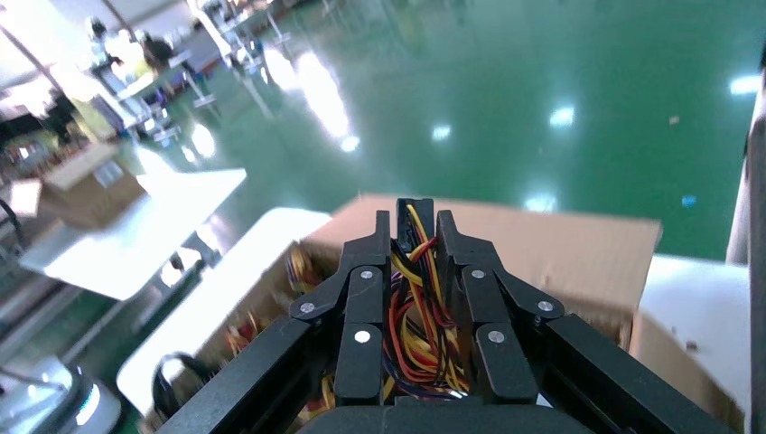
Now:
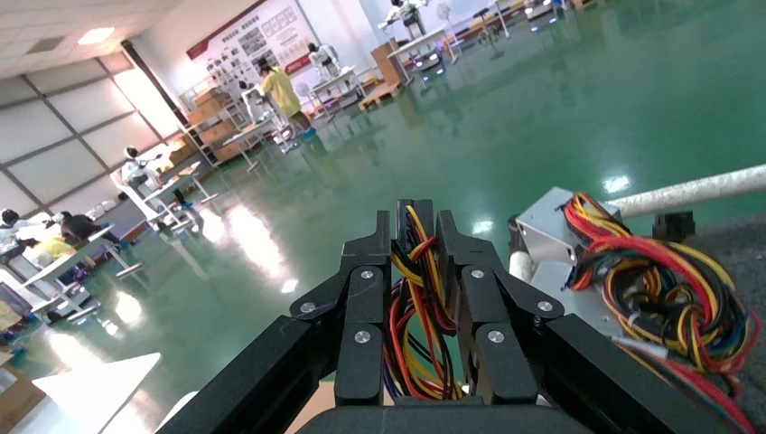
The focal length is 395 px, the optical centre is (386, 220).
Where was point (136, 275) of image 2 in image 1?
[212, 108]
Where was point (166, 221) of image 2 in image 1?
[239, 58]
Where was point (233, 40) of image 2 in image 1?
out of view
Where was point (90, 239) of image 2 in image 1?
[170, 64]
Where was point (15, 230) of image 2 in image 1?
[104, 40]
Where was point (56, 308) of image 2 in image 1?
[144, 128]
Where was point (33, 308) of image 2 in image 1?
[125, 123]
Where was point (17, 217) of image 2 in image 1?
[104, 29]
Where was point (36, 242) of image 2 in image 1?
[121, 61]
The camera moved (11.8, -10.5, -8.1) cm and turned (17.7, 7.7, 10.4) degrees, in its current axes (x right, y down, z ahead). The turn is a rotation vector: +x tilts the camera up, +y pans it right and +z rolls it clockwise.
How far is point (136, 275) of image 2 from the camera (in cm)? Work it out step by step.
Match in image 1: (212, 108)
Lens distortion: small
Without the rotation = (212, 108) rotated by (-17.7, -7.7, -10.4) degrees = (143, 268)
Shift in x = 143 - 136 = 7 px, too small to triangulate
Depth by eye ~ 485.9 cm
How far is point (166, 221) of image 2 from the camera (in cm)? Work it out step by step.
Match in image 1: (239, 58)
Lens distortion: small
Without the rotation = (239, 58) rotated by (-17.7, -7.7, -10.4) degrees = (171, 215)
Shift in y = 215 - 221 = -6 px, too small to triangulate
Depth by eye ~ 629.1 cm
